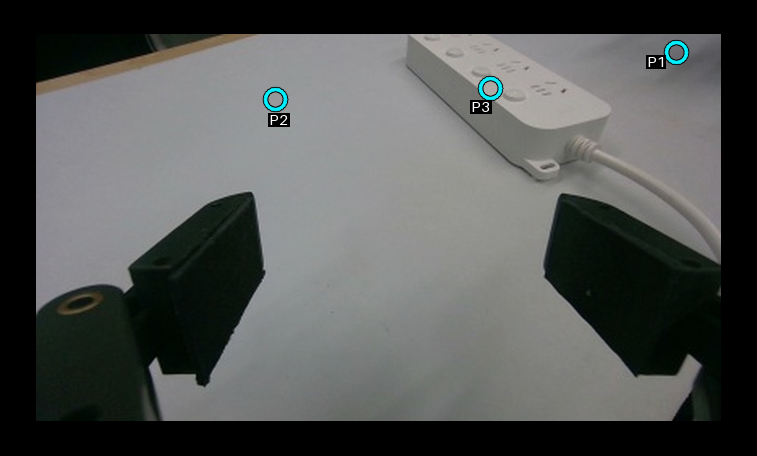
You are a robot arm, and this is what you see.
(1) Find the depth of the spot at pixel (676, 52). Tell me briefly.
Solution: The depth of the spot at pixel (676, 52) is 0.371 m.
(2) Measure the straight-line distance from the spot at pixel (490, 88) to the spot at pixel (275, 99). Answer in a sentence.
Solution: The distance of the spot at pixel (490, 88) from the spot at pixel (275, 99) is about 0.194 m.
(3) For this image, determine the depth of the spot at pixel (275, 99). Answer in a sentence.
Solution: From the lens, the spot at pixel (275, 99) is about 0.329 m away.
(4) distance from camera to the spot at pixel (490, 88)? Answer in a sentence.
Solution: From where the picture was taken, the spot at pixel (490, 88) is about 0.259 m away.
